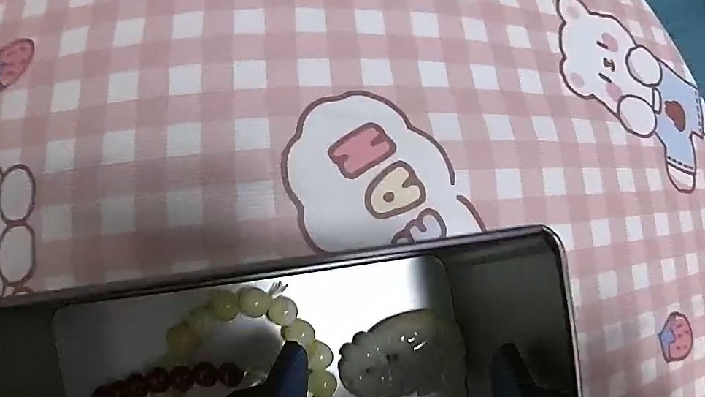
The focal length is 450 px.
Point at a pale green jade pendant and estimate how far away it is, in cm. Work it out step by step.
Location: (398, 363)
Opposite edges: (392, 315), (408, 396)
Apparent size = √((408 - 392)² + (396 - 315)²) = 83 px
Physical size ≈ 2.9 cm
Distance from the camera = focal length × physical size / apparent size = 450 × 2.9 / 83 = 15.7 cm
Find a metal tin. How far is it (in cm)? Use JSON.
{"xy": [544, 325], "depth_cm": 10.8}
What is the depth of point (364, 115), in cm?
16.2
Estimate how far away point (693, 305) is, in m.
0.210
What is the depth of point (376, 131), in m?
0.162
